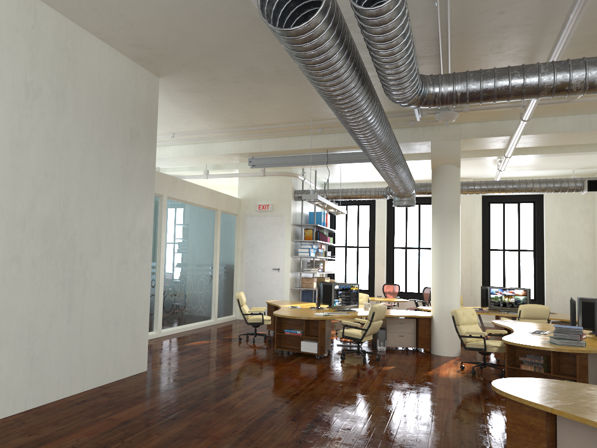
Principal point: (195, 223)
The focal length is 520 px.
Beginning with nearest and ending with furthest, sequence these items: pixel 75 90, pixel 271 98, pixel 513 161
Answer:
1. pixel 75 90
2. pixel 271 98
3. pixel 513 161

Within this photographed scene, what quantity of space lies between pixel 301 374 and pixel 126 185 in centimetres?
386

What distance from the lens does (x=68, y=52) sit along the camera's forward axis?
6.10 metres

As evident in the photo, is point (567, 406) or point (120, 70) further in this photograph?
point (120, 70)

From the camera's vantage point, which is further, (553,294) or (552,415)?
(553,294)

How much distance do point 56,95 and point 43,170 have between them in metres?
0.90

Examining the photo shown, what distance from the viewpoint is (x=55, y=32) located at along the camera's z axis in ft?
19.4

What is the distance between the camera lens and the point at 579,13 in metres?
4.67

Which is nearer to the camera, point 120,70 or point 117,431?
point 117,431

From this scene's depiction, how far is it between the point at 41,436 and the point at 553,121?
9.73 meters

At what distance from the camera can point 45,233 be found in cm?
576

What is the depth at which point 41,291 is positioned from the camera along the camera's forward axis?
569cm

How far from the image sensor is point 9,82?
5278 mm

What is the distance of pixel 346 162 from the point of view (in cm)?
1127

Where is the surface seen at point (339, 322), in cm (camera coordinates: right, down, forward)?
(419, 287, 1501)

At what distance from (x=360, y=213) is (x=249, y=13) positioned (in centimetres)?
1872

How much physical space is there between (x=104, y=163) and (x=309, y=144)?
5.79 m

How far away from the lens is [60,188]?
5.98 metres

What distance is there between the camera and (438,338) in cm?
1002

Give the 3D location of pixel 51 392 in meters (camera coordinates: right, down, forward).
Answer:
(-1.62, 1.91, 5.85)

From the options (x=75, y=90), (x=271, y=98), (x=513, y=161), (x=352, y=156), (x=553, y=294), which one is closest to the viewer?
(x=75, y=90)

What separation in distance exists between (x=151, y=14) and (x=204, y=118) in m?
4.33

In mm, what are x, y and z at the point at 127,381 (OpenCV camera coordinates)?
(-903, 2117, 6940)
